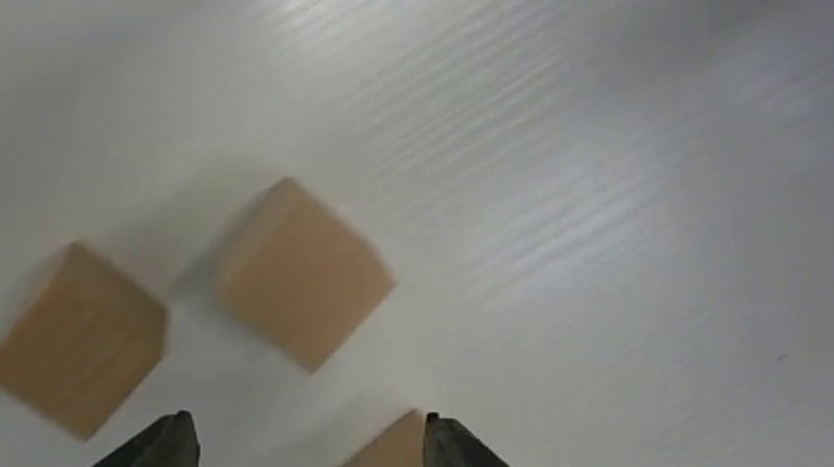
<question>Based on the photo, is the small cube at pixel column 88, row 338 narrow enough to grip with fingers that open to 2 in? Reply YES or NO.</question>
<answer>YES.</answer>
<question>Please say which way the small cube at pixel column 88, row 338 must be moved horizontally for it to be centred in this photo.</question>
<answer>Right.</answer>
